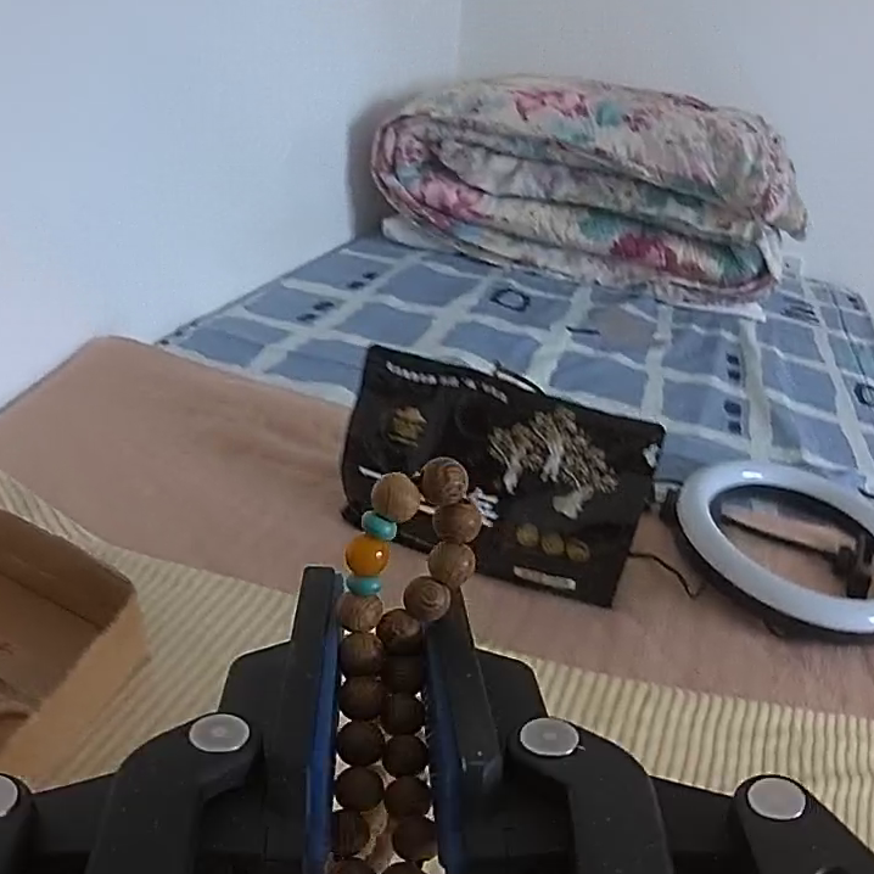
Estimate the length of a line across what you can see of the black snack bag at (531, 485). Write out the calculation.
Real size ~ 23.2 cm
Edges: (347, 435), (639, 515)
Size in pixels = sqrt((639 - 347)**2 + (515 - 435)**2) = 303 px
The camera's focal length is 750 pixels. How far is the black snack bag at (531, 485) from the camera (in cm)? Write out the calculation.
Distance from the camera = focal length * real size / size in pixels = 750 * 23.2 / 303 = 57.4 cm
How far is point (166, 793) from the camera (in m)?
0.068
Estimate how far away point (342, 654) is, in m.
0.103
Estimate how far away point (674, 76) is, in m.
1.433
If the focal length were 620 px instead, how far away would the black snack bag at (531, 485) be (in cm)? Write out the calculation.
Distance from the camera = focal length * real size / size in pixels = 620 * 23.2 / 303 = 47.5 cm
